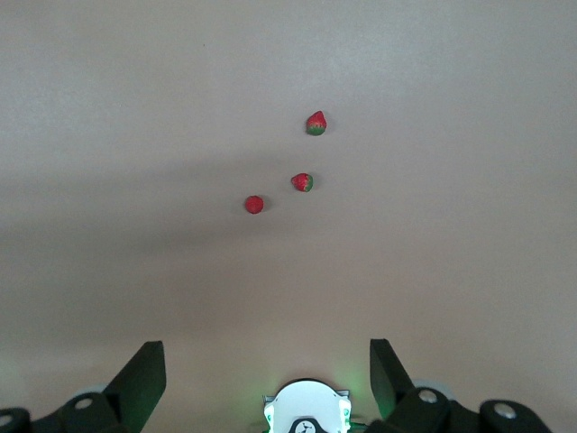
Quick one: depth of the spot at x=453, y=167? 59 centimetres
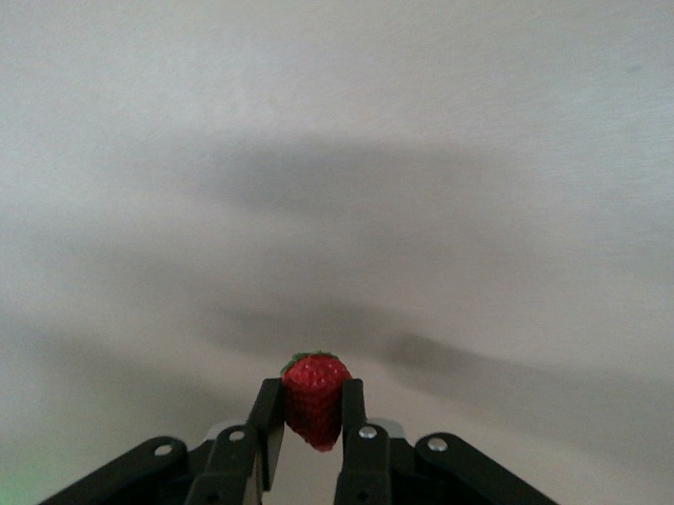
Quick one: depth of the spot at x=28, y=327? 32 centimetres
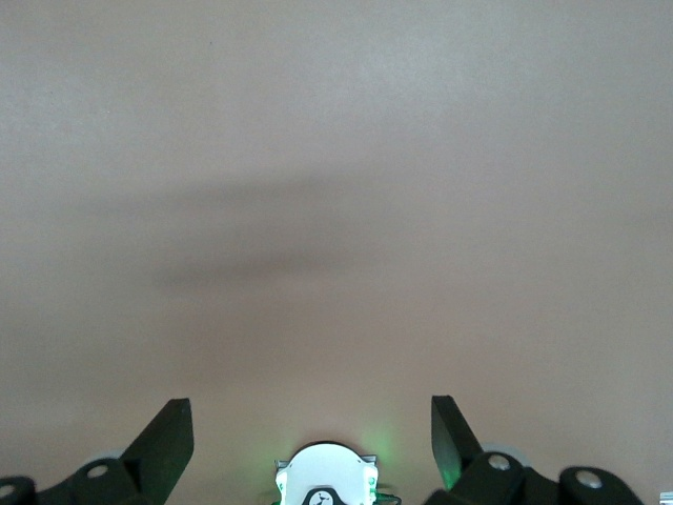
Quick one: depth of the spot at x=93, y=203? 60 centimetres
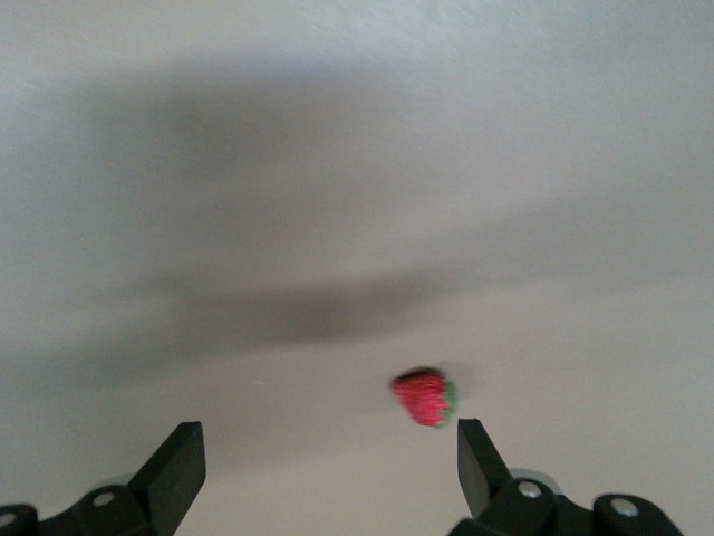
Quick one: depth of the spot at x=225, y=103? 19 centimetres
